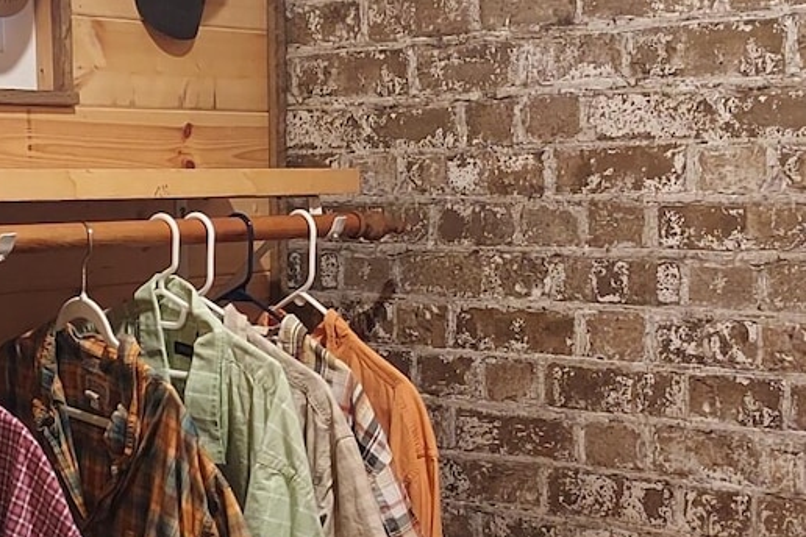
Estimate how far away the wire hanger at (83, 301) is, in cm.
196.4
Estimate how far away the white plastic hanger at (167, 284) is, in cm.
204.5
